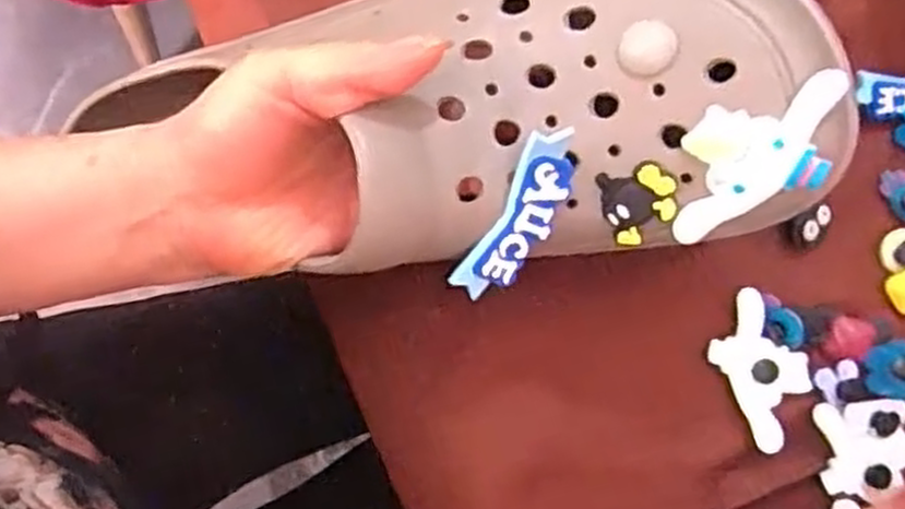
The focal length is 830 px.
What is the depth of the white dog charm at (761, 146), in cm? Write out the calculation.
Edges: (675, 241), (850, 75)
Physical size ≈ 7.5 cm
Size in pixels = sqrt((850 - 675)^2 + (241 - 75)^2) = 241 px
Depth = focal length * physical size / size in pixels = 830 * 7.5 / 241 = 25.8 cm
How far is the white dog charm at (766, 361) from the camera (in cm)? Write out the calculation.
Edges: (748, 286), (774, 456)
Physical size ≈ 7.0 cm
Size in pixels = sqrt((774 - 748)^2 + (456 - 286)^2) = 172 px
Depth = focal length * physical size / size in pixels = 830 * 7.0 / 172 = 33.8 cm
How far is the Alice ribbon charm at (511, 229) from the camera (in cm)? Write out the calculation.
Edges: (571, 129), (471, 300)
Physical size ≈ 6.4 cm
Size in pixels = sqrt((571 - 471)^2 + (300 - 129)^2) = 198 px
Depth = focal length * physical size / size in pixels = 830 * 6.4 / 198 = 26.8 cm
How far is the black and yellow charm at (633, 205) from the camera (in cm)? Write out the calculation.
Edges: (638, 163), (638, 248)
Physical size ≈ 2.8 cm
Size in pixels = 248 - 163 = 85 px
Depth = focal length * physical size / size in pixels = 830 * 2.8 / 85 = 27.3 cm
